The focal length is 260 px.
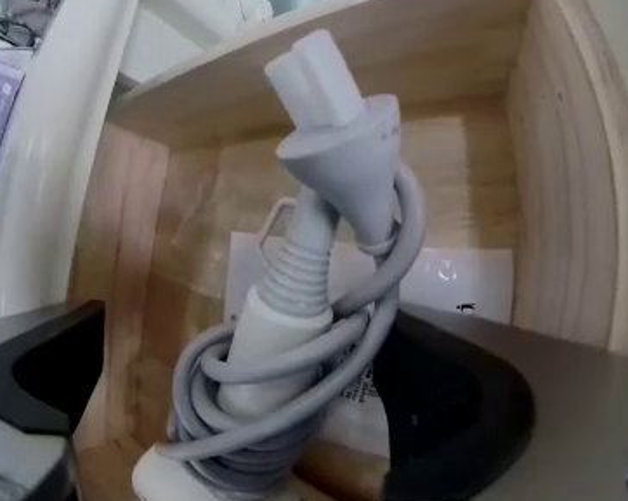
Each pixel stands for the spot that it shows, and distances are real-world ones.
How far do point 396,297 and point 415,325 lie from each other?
1.2cm

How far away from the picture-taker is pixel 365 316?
0.098 metres

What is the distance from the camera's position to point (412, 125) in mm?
132

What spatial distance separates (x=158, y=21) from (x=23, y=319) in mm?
205

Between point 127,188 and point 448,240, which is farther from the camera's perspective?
point 127,188

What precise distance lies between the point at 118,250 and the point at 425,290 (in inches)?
8.04

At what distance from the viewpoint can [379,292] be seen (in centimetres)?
9.1

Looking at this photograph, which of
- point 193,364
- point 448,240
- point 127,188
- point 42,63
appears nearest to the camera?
point 42,63

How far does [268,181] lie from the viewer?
164 millimetres

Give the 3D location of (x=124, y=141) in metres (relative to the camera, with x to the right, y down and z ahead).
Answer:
(-0.146, -0.080, 0.156)

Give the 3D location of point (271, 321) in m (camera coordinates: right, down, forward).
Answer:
(-0.012, 0.022, 0.084)

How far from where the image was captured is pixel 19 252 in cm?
5.1

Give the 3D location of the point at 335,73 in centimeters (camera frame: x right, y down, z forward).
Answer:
(0.8, -4.2, 5.6)

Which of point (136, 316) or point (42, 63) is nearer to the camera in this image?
point (42, 63)

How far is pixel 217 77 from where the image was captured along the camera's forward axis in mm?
98

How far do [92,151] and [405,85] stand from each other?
137 mm

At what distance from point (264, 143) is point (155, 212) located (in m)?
0.119

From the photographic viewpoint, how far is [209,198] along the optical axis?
0.184 metres

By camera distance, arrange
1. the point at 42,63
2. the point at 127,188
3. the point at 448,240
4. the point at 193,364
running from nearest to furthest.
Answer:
the point at 42,63
the point at 193,364
the point at 448,240
the point at 127,188

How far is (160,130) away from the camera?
0.530 feet

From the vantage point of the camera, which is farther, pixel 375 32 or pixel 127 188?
pixel 127 188

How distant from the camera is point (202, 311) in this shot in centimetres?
18.0

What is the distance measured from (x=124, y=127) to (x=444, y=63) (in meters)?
0.211
